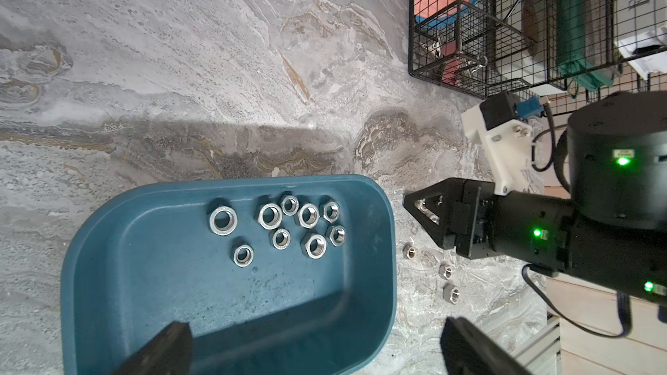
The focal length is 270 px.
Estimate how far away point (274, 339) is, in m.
0.257
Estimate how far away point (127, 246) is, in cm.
20.4
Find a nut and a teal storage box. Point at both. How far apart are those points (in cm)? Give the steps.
Nut: pixel (314, 243), depth ≈ 28.5 cm
Teal storage box: pixel (291, 319), depth ≈ 27.0 cm
Gap in the image plane ≈ 7.2 cm
Depth gap = 28.5 - 27.0 = 1.5 cm
Total distance = sqrt(gap in the image plane^2 + depth gap^2) = sqrt(7.2^2 + 1.5^2) = 7.4 cm
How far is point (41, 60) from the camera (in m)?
0.183
